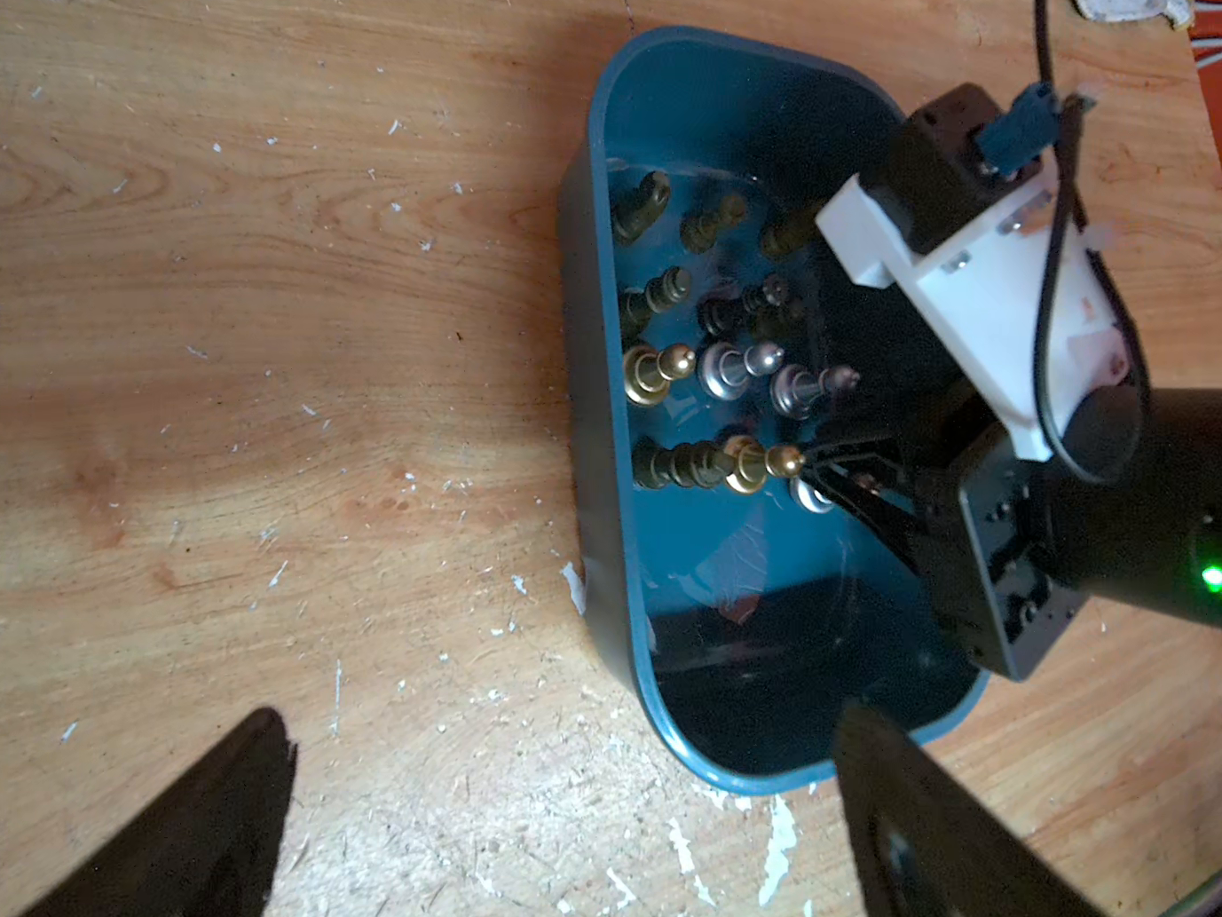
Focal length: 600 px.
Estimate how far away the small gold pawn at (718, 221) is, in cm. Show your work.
True size ≈ 3.1 cm
Opposite edges: (682, 240), (746, 208)
Size in the image = √((746 - 682)² + (240 - 208)²) = 72 px
Depth = focal length · true size / size in the image = 600 · 3.1 / 72 = 25.8 cm
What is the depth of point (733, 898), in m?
0.24
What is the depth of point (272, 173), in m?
0.22
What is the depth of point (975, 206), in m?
0.17
